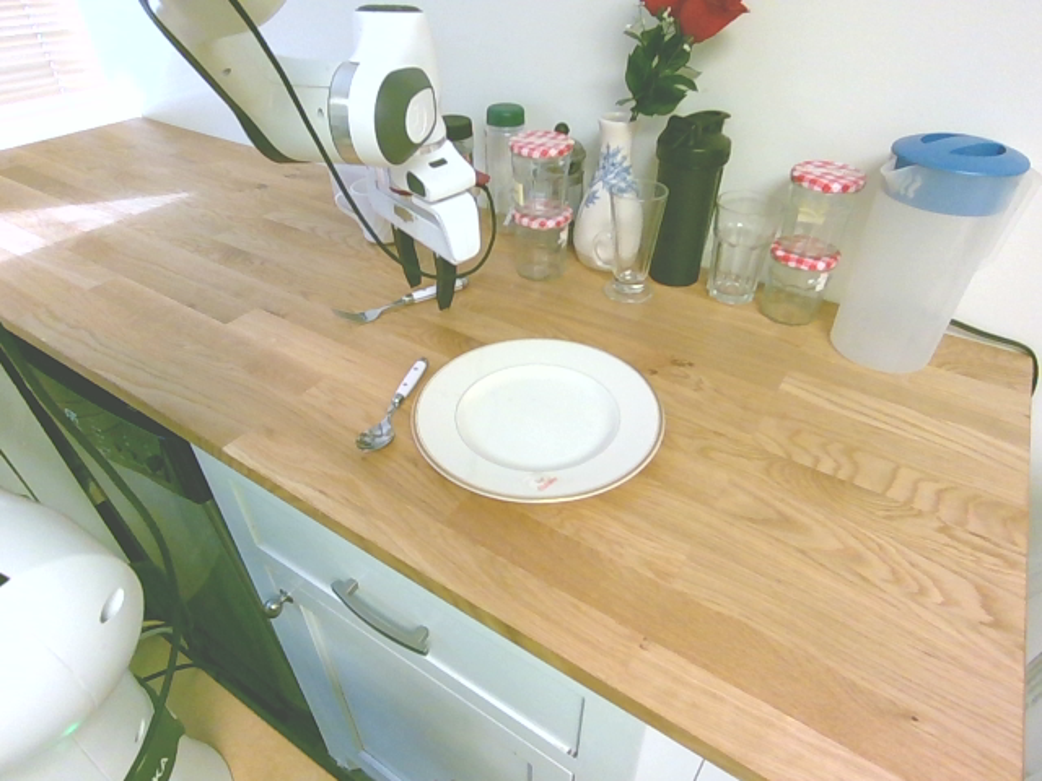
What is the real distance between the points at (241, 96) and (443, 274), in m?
0.294
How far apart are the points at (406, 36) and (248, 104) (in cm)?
16.3
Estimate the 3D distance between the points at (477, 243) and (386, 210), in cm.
15.6
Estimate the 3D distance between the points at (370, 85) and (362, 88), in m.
0.008
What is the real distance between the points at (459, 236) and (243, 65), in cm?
26.4
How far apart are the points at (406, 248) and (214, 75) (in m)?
0.340
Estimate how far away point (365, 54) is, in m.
0.600
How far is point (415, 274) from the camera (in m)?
0.889
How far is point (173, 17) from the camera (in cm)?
45.3
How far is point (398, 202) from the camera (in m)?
0.788
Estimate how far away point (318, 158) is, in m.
0.637
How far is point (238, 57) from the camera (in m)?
0.538
